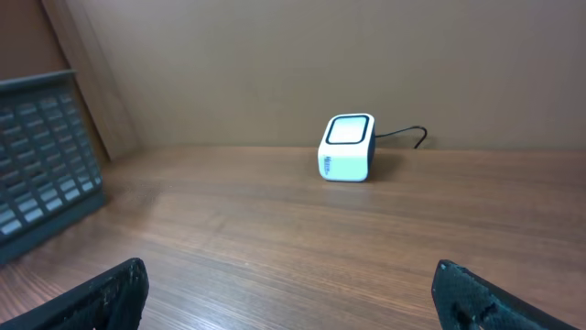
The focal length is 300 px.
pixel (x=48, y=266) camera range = 47cm
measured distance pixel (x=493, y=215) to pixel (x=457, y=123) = 23cm
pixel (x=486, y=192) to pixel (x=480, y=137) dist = 17cm
